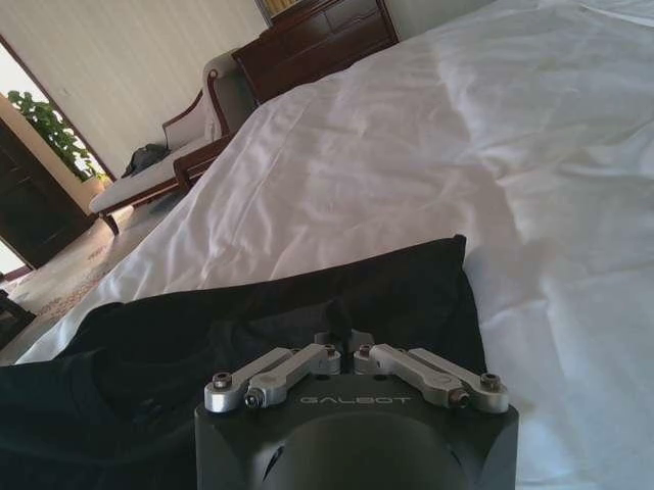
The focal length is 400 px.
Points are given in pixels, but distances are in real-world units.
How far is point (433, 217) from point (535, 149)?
154mm

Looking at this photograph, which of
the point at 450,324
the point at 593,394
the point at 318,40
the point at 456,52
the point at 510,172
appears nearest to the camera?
the point at 593,394

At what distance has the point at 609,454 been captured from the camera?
0.209m

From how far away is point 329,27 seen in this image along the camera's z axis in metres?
2.823

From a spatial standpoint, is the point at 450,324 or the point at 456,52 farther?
the point at 456,52

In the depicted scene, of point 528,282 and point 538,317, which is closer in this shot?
point 538,317

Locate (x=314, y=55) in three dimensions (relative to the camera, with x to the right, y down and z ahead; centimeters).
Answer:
(-6.0, -142.9, 294.2)

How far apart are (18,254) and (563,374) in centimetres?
512.5

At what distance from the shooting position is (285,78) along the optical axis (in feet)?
10.051

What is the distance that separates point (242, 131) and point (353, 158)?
889 mm

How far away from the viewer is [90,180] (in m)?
5.103

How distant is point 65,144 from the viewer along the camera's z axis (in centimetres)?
488.9

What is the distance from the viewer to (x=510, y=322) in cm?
29.8

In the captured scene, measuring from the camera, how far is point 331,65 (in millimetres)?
2957

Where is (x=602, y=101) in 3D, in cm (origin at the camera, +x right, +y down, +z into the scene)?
(34.1, -18.0, 48.3)

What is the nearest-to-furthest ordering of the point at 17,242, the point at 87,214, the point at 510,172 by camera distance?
1. the point at 510,172
2. the point at 17,242
3. the point at 87,214

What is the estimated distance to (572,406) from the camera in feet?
0.763

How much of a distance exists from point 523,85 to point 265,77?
2.797m

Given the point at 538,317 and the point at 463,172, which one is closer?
the point at 538,317

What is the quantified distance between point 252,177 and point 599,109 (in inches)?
24.84

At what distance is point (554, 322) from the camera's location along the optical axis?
276 mm

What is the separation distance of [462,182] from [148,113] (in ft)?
13.356

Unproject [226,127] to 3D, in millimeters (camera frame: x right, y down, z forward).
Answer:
(-740, -939, 3078)
